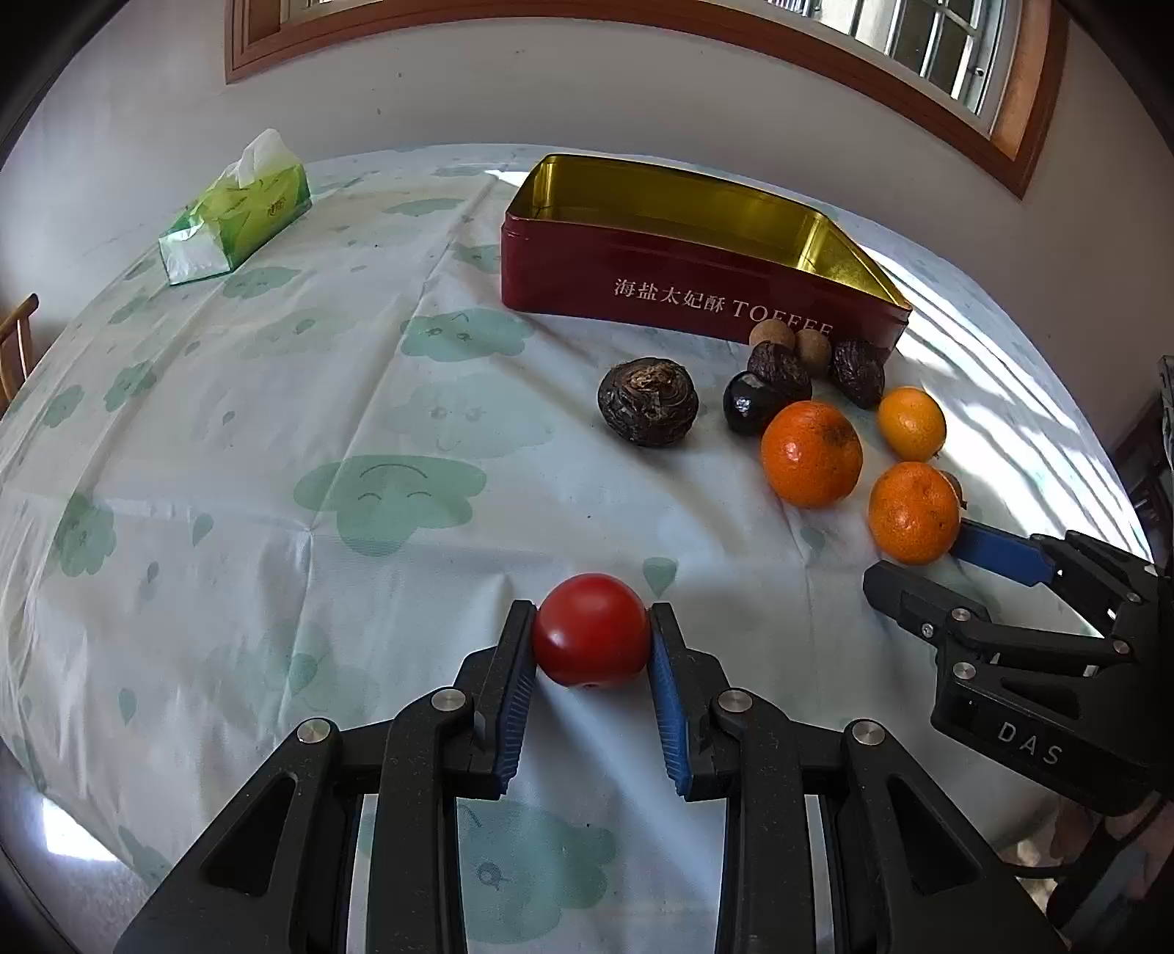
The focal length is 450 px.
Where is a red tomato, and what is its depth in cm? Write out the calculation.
Position in the image: (593, 637)
Endpoints: (533, 629), (649, 629)
Size in the image = 649 - 533 = 116 px
Physical size ~ 2.8 cm
Distance from the camera = focal length * physical size / size in the image = 450 * 2.8 / 116 = 10.9 cm
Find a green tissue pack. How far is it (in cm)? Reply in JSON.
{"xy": [263, 190], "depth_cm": 24.6}
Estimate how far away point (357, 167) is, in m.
0.398
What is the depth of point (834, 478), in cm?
14.2
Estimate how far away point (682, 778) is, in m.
0.065
